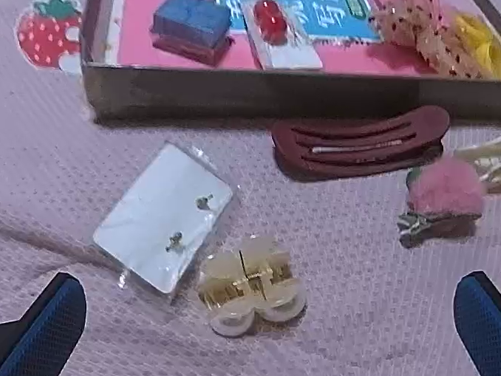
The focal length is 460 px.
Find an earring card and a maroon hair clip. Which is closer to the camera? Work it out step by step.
Earring card: pixel (165, 227), depth ≈ 19.4 cm
Maroon hair clip: pixel (360, 146), depth ≈ 24.8 cm
Comparison: 19.4 < 24.8
Closer: earring card
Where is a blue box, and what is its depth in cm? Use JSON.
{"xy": [192, 22], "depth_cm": 26.3}
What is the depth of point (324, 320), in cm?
19.2
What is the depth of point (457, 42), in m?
0.306
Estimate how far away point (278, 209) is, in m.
0.223
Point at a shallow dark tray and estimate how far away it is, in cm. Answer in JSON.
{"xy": [312, 106], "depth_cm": 25.4}
